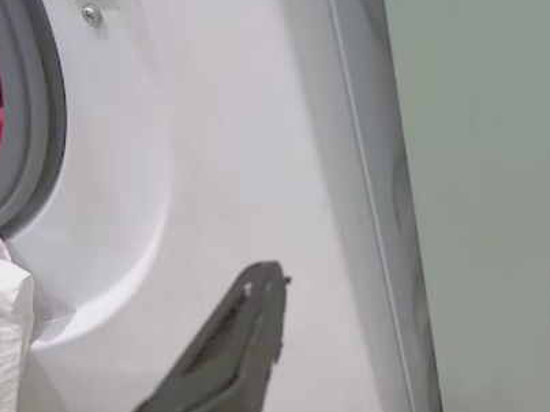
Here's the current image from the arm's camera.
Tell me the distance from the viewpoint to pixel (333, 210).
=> 13.0 in
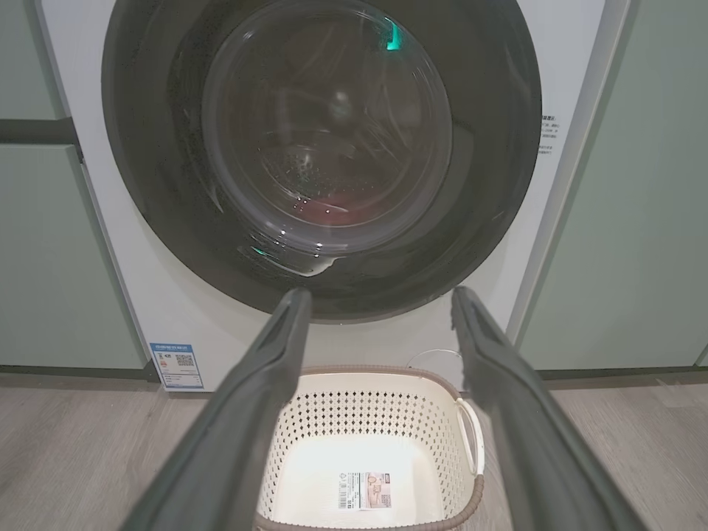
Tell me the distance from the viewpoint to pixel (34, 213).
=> 19.9 in
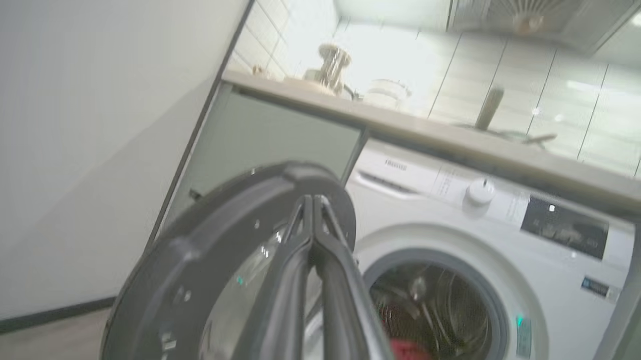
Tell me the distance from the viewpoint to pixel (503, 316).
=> 19.3 in
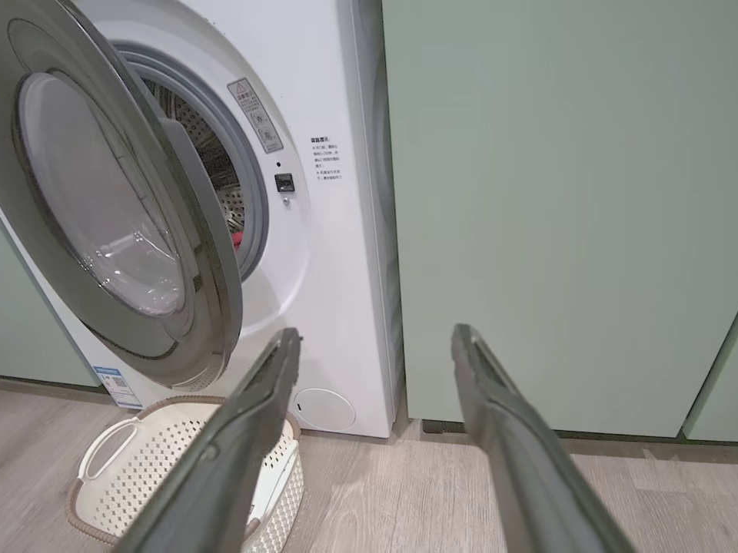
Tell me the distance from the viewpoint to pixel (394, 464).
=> 25.6 in
